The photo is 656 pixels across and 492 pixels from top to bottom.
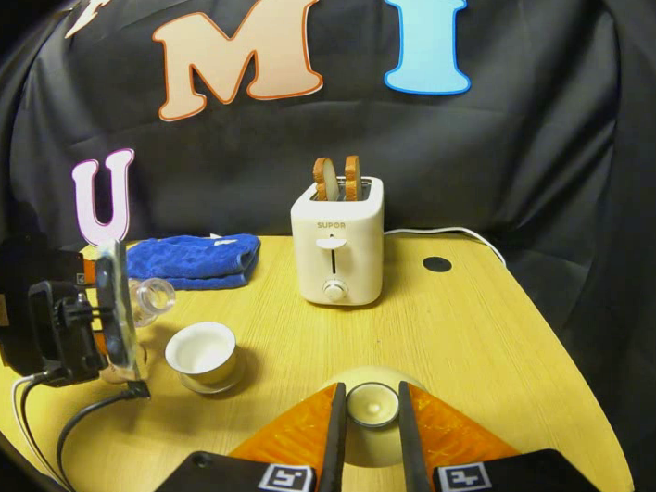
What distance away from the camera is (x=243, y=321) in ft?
1.39

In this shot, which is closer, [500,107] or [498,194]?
[500,107]

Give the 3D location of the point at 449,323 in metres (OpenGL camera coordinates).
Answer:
(0.165, -0.121, -0.371)

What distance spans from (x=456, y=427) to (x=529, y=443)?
0.719 ft

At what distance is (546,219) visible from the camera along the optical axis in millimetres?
523

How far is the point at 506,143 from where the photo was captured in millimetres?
474

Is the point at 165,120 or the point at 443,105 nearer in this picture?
the point at 443,105

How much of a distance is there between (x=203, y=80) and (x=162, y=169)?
0.857 ft

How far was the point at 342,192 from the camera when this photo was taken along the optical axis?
0.48m

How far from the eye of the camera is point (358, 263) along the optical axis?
1.280 ft

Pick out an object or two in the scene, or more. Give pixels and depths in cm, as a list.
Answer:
- lid (371, 404): 12.5 cm
- toaster (337, 239): 37.6 cm
- towel (194, 259): 55.2 cm
- worktop (485, 356): 30.4 cm
- teacup (201, 353): 31.0 cm

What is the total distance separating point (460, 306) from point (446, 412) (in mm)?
339

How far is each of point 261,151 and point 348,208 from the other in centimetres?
32.9

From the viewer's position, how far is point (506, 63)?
0.40 metres

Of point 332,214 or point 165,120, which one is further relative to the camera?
point 165,120

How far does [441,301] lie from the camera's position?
1.373ft

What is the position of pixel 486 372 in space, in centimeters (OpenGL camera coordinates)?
(17.9, -16.7, -27.9)

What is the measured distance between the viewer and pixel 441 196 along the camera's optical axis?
22.10 inches
